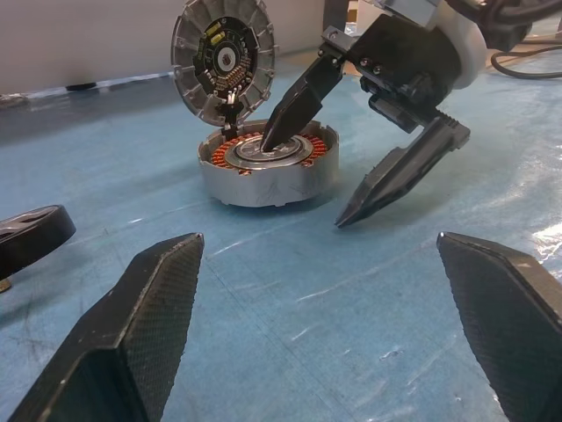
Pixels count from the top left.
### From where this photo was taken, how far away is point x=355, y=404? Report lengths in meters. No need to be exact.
About 0.12 m.

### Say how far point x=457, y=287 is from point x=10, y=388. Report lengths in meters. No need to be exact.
Close to 0.16 m.

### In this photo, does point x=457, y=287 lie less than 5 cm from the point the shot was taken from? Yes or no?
no

